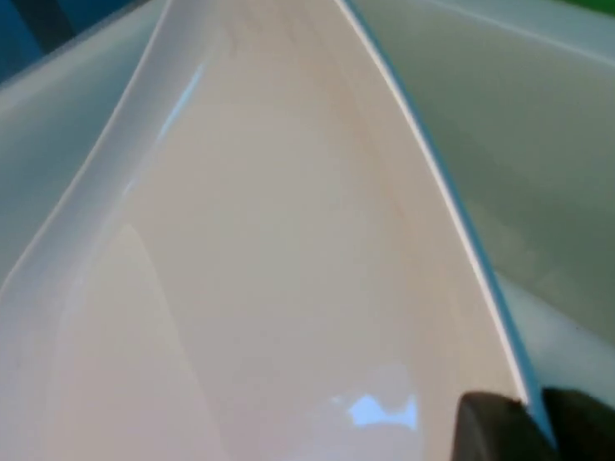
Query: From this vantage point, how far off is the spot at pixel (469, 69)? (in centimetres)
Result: It's about 32.6 cm away.
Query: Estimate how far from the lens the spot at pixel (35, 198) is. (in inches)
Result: 16.0 in from the camera.
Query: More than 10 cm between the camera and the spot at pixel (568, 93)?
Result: yes
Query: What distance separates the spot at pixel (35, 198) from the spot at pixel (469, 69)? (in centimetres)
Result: About 23.7 cm apart.
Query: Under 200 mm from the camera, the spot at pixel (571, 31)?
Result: no
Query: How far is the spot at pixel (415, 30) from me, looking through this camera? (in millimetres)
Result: Approximately 345 mm.
